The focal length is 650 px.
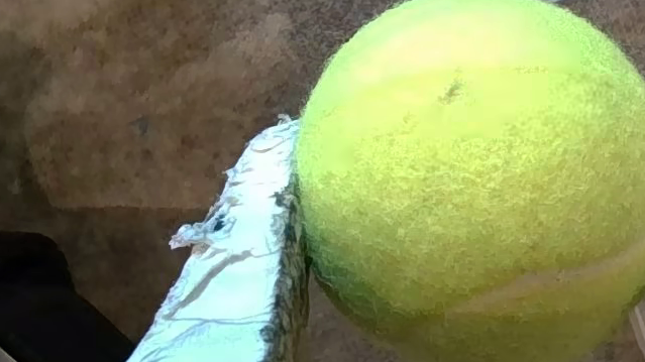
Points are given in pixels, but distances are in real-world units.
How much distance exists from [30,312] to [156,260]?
208 mm

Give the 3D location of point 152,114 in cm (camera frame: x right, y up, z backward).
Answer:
(-14.2, 5.7, -58.2)

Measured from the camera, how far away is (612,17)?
20.20 inches

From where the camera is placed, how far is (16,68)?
0.597m

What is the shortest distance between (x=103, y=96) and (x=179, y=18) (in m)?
0.094

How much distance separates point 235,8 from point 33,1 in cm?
17.3

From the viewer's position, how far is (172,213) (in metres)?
0.585

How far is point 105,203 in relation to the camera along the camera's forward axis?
59.4cm

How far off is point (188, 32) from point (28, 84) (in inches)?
5.73

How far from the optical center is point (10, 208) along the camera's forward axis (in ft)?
1.995

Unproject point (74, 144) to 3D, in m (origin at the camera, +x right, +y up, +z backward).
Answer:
(-0.211, 0.031, -0.595)

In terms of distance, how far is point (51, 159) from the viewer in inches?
23.58

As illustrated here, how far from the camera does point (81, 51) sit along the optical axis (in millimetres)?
587

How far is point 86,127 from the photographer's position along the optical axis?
59.2 centimetres

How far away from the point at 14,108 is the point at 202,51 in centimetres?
17.1

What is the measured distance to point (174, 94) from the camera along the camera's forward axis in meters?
0.577

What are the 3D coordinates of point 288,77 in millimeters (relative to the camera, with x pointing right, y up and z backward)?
(-28, 88, -560)

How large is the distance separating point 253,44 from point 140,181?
0.503ft
